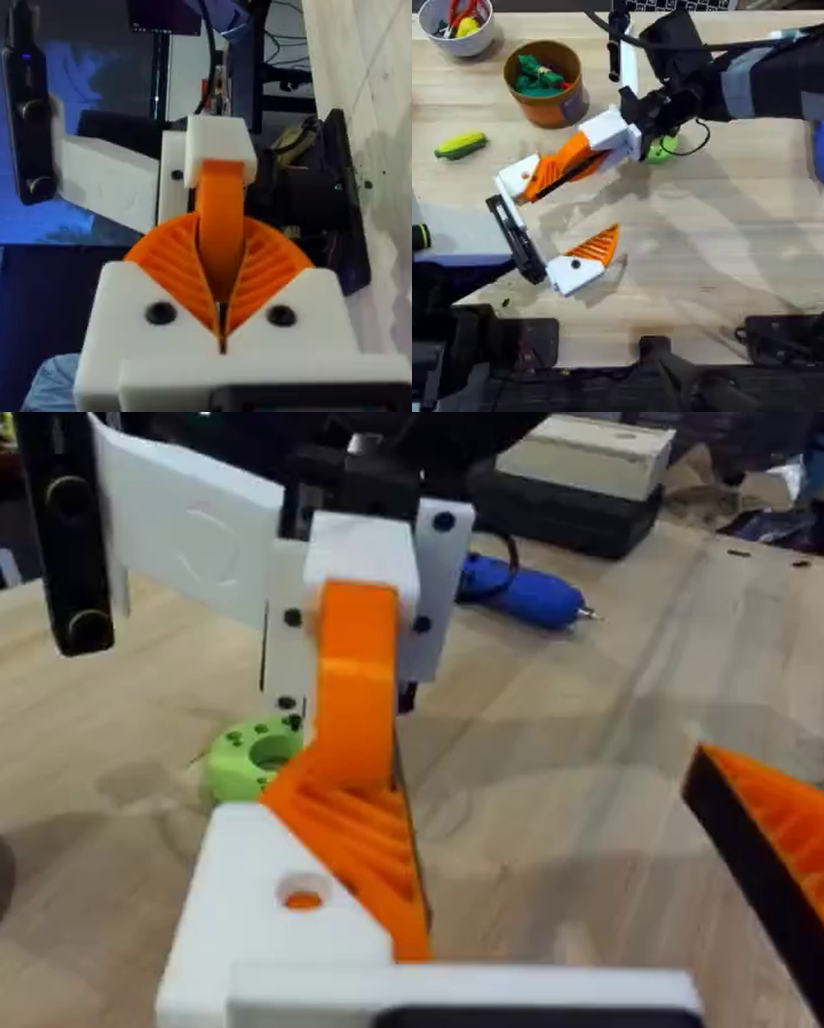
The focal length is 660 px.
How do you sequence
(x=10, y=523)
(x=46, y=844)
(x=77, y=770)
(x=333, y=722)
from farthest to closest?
(x=10, y=523) → (x=77, y=770) → (x=46, y=844) → (x=333, y=722)

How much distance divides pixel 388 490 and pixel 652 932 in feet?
0.89

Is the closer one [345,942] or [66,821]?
[345,942]

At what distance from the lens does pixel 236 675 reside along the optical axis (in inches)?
20.66

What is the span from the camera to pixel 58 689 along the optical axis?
488 mm

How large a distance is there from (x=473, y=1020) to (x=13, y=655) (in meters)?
0.54

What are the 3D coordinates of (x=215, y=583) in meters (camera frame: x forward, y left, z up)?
(0.264, 0.079, 0.055)

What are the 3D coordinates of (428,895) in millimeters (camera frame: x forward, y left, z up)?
(362, -9, -96)

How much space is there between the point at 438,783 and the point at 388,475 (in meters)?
0.26

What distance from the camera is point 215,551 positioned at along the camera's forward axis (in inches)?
10.13

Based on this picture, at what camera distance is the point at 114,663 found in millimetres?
522

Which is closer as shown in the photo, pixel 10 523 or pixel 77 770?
pixel 77 770

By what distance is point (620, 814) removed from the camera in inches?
16.97

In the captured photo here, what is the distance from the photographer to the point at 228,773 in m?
0.40

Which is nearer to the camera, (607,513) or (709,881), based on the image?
(709,881)

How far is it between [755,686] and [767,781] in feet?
1.53

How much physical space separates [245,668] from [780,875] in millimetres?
445

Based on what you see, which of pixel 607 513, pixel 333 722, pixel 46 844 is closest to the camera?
pixel 333 722

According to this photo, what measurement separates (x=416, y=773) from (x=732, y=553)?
0.62 m

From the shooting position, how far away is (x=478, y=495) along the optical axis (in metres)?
0.83

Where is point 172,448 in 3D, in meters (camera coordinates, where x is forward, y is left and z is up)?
(0.259, 0.094, 0.107)

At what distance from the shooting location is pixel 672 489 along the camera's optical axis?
131.4 centimetres

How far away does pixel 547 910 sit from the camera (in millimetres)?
362
